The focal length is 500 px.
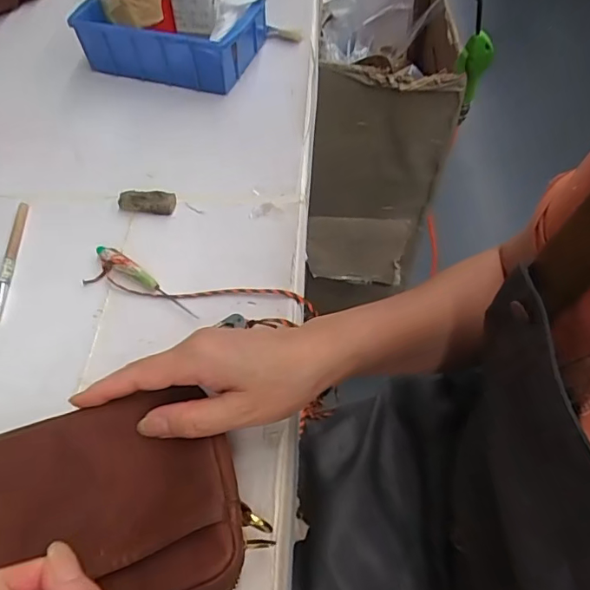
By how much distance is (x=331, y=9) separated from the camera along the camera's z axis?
96.2cm

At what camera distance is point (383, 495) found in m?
0.47

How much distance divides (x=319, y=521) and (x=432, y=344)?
21.1 cm

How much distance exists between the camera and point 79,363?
1.254 feet

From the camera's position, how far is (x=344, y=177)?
838mm

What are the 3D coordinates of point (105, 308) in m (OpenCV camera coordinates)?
(-0.157, 0.011, 0.411)

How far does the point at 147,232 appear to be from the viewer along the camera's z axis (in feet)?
1.50

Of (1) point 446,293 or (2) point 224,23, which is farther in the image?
(2) point 224,23

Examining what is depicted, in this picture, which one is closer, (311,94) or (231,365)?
(231,365)

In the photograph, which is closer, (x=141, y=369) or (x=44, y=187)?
(x=141, y=369)

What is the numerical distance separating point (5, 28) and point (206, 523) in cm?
72.7

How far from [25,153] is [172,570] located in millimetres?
487

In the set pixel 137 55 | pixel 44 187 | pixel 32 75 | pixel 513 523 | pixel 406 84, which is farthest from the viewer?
pixel 406 84

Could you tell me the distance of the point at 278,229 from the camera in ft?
1.48

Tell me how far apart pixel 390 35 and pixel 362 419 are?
84.3 centimetres

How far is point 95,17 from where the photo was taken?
21.97 inches

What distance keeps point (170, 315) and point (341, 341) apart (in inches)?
6.14

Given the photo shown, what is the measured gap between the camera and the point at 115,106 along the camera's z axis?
56.9 centimetres

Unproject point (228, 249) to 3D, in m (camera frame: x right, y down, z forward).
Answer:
(-0.060, -0.041, 0.451)

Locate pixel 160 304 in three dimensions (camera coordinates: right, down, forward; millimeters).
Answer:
(-110, 8, 407)

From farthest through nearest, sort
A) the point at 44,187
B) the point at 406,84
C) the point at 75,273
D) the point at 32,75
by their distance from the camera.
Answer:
the point at 406,84, the point at 32,75, the point at 44,187, the point at 75,273

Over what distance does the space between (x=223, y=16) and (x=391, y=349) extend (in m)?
0.44

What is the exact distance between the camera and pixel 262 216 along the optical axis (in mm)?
462
